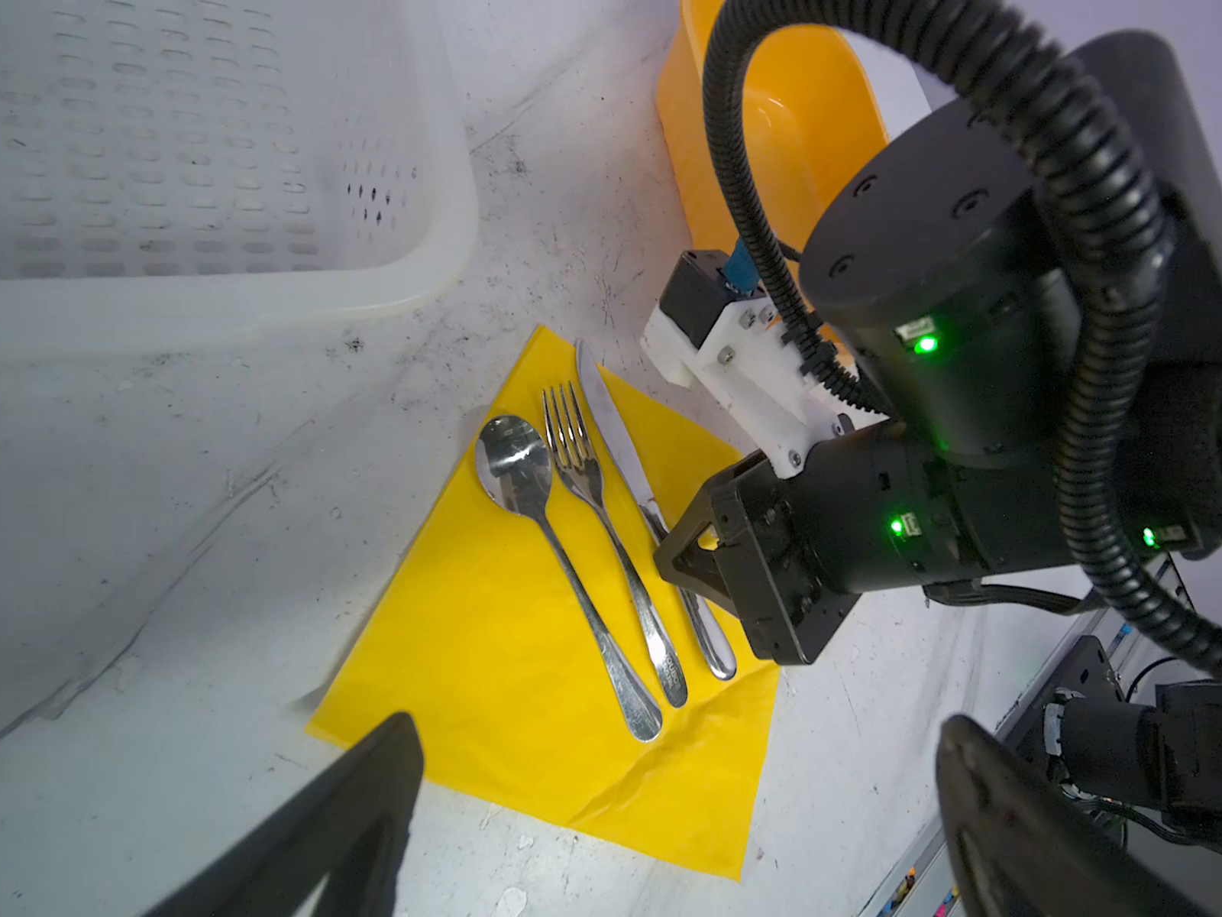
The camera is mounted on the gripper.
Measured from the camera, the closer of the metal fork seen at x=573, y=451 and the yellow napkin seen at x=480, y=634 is the yellow napkin.
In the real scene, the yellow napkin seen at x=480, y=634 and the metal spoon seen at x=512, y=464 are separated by 72 mm, point to point.
